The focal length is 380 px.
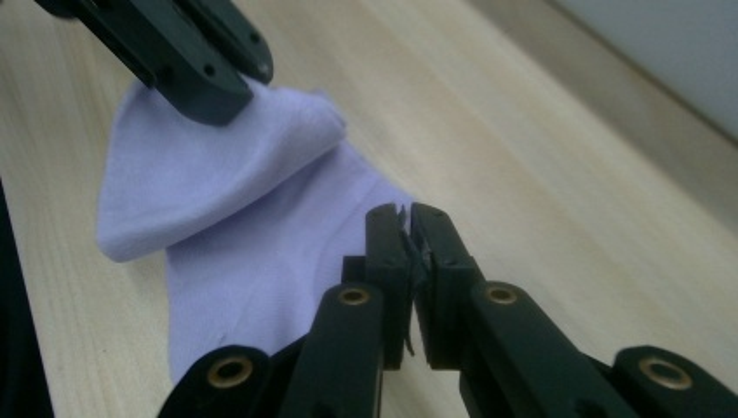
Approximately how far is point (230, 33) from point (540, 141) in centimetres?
12.2

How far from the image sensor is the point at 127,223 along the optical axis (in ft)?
0.40

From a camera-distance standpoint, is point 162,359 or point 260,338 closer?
point 260,338

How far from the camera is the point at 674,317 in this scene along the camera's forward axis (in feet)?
0.41

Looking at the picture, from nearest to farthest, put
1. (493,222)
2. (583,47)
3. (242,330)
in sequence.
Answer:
(242,330), (493,222), (583,47)

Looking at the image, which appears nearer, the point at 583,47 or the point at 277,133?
the point at 277,133

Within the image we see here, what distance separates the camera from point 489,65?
17.3cm

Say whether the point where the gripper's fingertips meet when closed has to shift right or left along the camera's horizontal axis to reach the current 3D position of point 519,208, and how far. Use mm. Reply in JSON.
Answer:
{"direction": "right", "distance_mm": 49}

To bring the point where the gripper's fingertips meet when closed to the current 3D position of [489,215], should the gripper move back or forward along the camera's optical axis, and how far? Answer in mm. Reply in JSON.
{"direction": "forward", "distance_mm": 32}

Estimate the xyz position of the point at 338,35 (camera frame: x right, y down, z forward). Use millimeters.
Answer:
(-15, -87, 189)

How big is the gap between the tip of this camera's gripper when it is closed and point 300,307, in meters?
0.04

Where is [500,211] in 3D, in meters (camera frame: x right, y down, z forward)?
(0.050, 0.001, 0.145)

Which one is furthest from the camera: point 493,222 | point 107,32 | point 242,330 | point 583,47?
point 583,47

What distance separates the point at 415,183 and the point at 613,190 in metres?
0.08

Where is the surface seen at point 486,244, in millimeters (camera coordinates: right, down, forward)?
(44, 13, 140)

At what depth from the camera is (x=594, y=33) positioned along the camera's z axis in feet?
0.56

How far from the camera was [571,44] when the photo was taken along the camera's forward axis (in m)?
0.17

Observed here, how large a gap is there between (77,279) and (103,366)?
38mm

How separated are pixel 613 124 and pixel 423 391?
130 millimetres

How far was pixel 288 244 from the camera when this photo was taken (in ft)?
0.41

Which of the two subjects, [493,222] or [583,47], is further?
[583,47]

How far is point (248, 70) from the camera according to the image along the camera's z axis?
0.11 meters

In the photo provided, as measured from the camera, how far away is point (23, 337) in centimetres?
15.7

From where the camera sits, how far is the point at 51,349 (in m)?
0.14

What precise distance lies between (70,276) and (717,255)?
242mm

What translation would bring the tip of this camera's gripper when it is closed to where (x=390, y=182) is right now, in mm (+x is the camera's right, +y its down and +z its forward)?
(0, -17, 41)

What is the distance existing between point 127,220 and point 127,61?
0.164ft
